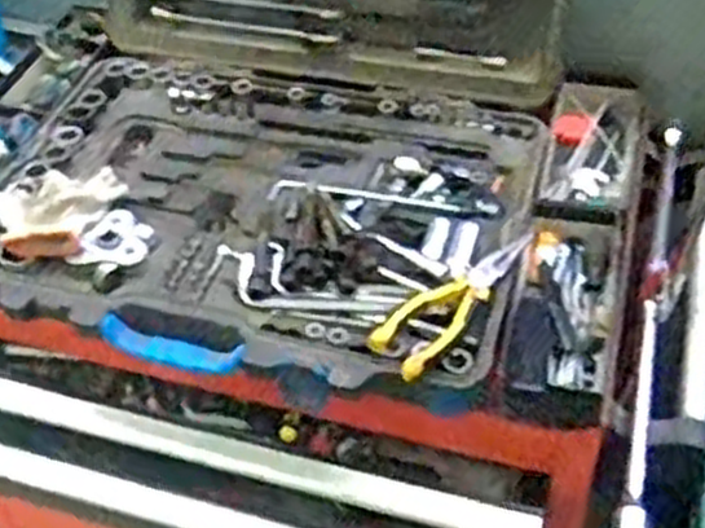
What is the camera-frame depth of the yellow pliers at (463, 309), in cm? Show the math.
Opposite edges: (403, 360), (531, 241)
Actual size across the line of sight ≈ 14.2 cm
Size in pixels = √((531 - 403)² + (360 - 241)²) = 175 px
Focal length ≈ 1020 px
Distance = focal length · actual size / size in pixels = 1020 · 14.2 / 175 = 82.8 cm
